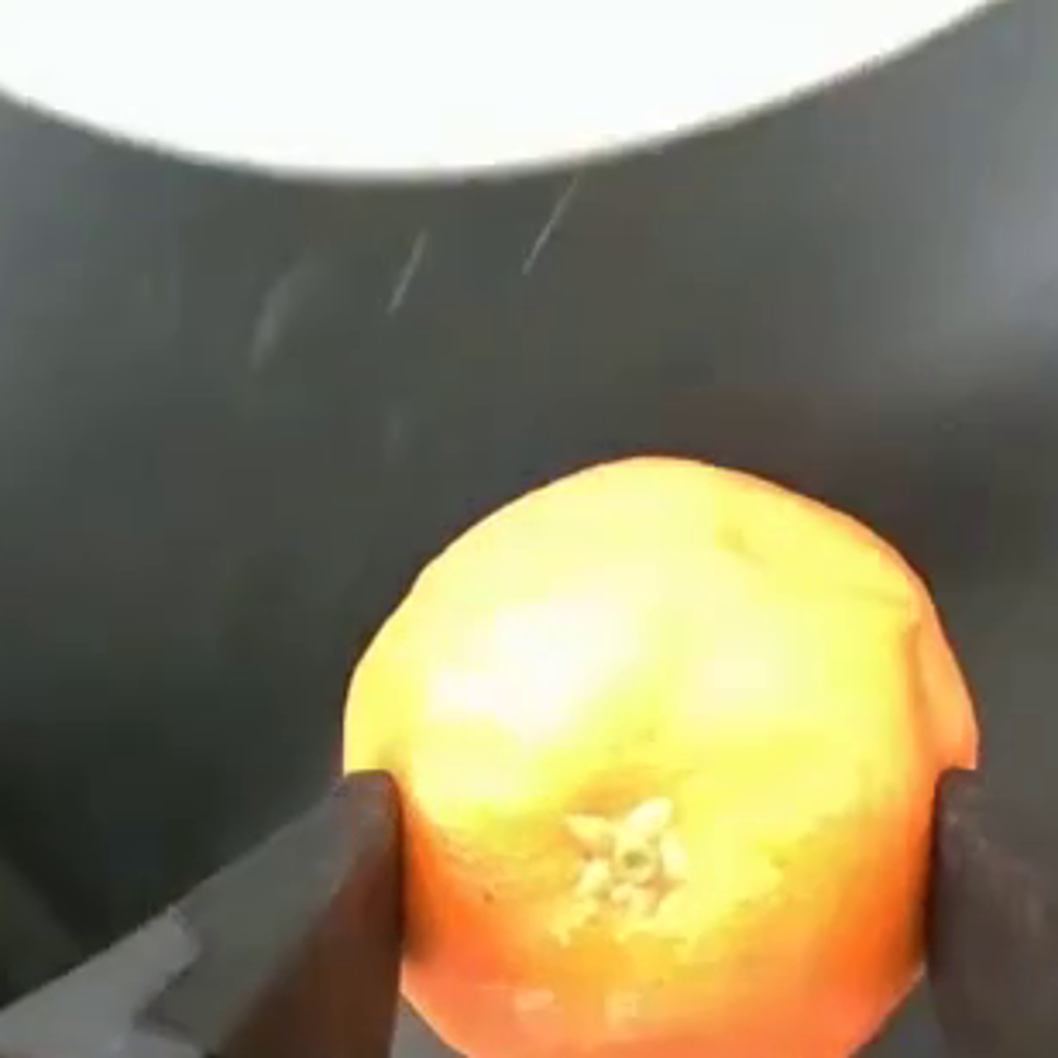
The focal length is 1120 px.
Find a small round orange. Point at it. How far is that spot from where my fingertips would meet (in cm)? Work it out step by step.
Where the fingertips would meet: pixel (662, 823), depth ≈ 11.0 cm
Small round orange: pixel (661, 709), depth ≈ 9.0 cm
Forward = object depth - fingertip depth = 9.0 - 11.0 = -2.0 cm
Right of the fingertips ≈ -0.2 cm
Down from the fingertips ≈ -1.2 cm
Total distance = √(forward² + right² + down²) = √((-2.0)² + (-0.2)² + (-1.2)²) = 2.3 cm
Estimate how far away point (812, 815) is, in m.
0.09
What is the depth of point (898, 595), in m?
0.10
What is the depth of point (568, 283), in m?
0.18
